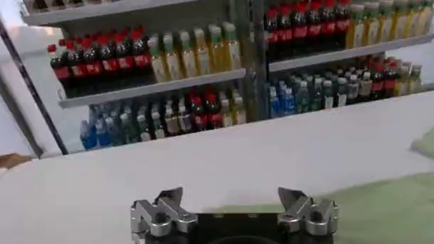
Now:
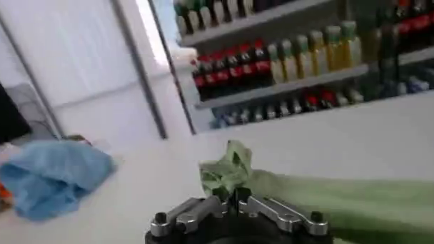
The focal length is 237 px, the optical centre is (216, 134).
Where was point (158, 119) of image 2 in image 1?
[16, 114]
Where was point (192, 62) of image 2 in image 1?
[50, 48]
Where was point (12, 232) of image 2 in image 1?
out of view
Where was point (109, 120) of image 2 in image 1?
out of view
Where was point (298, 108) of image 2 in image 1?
[183, 109]
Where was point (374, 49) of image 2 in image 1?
[250, 55]
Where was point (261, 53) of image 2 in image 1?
[139, 45]
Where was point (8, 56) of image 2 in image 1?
out of view
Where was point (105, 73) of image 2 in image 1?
out of view
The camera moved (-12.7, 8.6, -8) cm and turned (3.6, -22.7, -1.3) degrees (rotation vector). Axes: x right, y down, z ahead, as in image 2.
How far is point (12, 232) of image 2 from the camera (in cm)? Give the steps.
In image 1: out of view, so can't triangulate
Depth: about 42.6 cm
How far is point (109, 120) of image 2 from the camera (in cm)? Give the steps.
In image 1: out of view, so can't triangulate
Depth: about 226.7 cm
